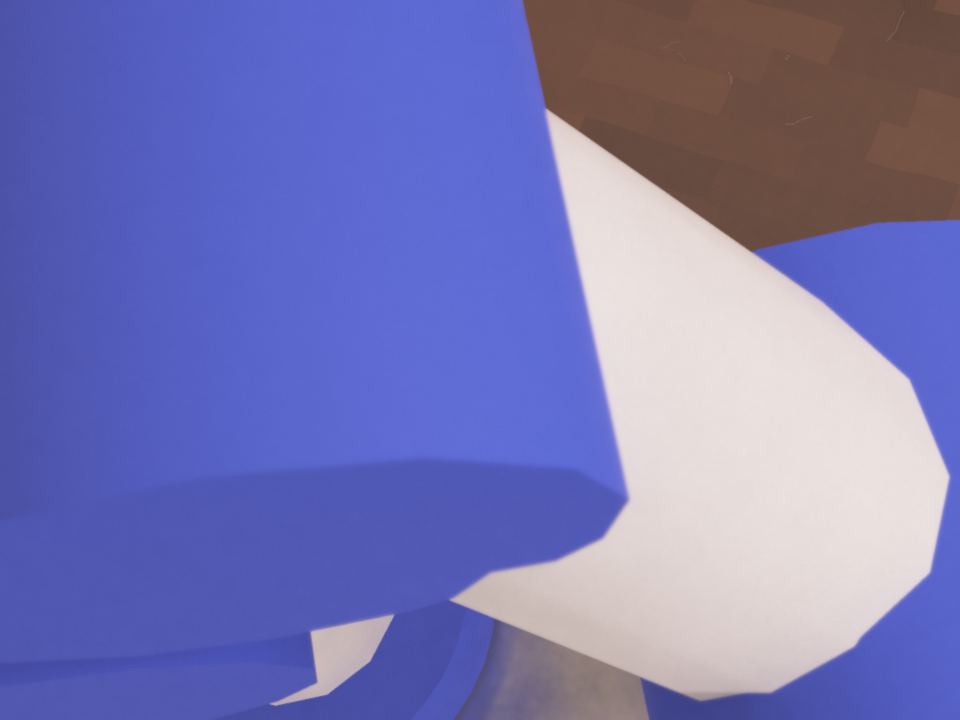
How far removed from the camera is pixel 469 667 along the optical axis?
400 mm

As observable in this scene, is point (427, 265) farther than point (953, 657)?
No

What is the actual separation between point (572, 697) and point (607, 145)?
183 millimetres

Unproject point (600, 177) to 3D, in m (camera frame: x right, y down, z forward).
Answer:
(0.015, -0.023, 0.178)

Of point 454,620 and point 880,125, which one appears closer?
point 454,620

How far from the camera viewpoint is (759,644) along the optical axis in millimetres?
204

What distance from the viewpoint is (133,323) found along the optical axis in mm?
122

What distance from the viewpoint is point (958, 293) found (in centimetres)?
22.6

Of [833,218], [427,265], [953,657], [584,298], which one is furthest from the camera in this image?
[833,218]

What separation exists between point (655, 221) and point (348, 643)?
0.213m

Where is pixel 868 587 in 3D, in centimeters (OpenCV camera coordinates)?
(5.7, 3.3, 20.4)

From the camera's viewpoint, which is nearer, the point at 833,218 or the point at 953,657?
the point at 953,657

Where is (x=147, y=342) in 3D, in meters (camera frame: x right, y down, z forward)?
(-0.029, -0.002, 0.122)

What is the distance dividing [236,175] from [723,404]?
80 mm

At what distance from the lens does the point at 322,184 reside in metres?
0.131

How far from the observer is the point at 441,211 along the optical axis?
0.137 metres

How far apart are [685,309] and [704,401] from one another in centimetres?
1.2

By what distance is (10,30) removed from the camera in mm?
134

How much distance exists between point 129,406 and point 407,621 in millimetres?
285

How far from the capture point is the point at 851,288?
0.736 ft

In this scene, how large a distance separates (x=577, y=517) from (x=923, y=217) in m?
0.324

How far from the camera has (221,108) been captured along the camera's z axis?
0.130 meters

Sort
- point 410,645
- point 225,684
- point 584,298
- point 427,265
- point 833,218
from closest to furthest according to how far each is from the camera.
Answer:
point 427,265 → point 584,298 → point 225,684 → point 410,645 → point 833,218
